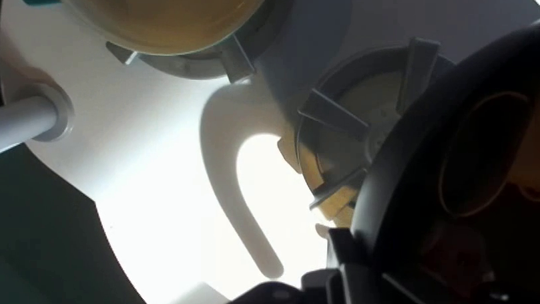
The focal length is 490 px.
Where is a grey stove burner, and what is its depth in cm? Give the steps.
Location: (367, 91)
Opposite edges: (307, 183), (404, 46)
Size in pixels = √((404 − 307)² + (183 − 46)²) = 168 px
Real size ≈ 11.0 cm
Depth = focal length × real size ÷ size in pixels = 490 × 11.0 ÷ 168 = 32.1 cm
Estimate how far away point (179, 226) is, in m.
0.371
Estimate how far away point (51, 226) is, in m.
1.191
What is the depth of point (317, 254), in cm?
37.5
